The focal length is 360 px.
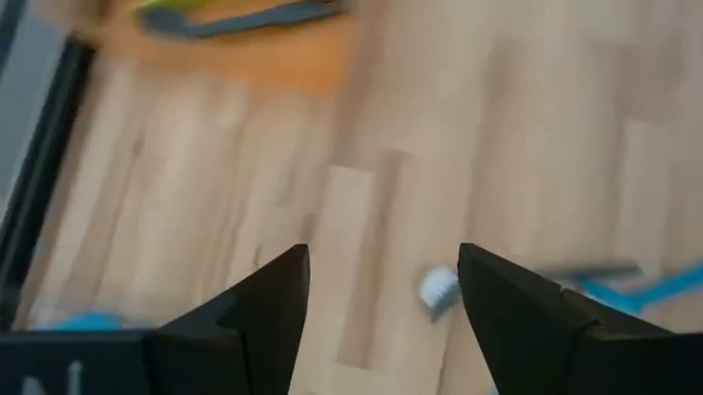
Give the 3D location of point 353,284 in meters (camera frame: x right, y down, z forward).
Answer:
(-0.001, 0.076, 0.324)

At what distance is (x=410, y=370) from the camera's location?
0.315 m

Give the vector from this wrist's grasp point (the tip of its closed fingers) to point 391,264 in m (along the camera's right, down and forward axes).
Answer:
(0.024, 0.040, 0.217)

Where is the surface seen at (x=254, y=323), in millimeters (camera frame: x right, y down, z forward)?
(-18, 22, 63)

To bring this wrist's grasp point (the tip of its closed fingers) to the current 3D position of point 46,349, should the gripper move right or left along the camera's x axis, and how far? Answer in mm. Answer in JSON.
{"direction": "left", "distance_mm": 40}

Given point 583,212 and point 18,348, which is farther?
point 583,212

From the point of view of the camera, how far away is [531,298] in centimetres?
7.0

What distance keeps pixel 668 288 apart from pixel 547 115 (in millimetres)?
188

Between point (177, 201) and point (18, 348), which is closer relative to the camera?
point (18, 348)

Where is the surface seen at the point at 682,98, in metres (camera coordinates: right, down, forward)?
(0.324, -0.101, 0.347)

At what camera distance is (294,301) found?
0.286ft

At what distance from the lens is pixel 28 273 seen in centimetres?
32.2

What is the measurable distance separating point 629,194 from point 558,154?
7.7 cm

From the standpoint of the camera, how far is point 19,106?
33.5 centimetres

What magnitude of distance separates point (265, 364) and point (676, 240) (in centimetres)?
41.3

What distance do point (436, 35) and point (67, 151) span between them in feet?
1.234

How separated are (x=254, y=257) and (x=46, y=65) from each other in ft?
0.901

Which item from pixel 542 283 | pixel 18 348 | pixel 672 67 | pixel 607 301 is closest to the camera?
pixel 18 348

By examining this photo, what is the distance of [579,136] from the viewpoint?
1.122 ft

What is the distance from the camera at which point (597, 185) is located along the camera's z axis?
33.6cm

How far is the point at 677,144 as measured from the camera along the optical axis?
0.341 m

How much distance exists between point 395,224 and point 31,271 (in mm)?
338

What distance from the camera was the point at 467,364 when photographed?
31.6cm

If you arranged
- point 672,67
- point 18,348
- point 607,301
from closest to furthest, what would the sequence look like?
point 18,348 < point 607,301 < point 672,67

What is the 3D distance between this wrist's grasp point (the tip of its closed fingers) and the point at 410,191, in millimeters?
231

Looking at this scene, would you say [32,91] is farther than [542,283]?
Yes

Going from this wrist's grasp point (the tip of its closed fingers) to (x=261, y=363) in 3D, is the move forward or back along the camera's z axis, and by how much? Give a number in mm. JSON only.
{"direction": "back", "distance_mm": 42}
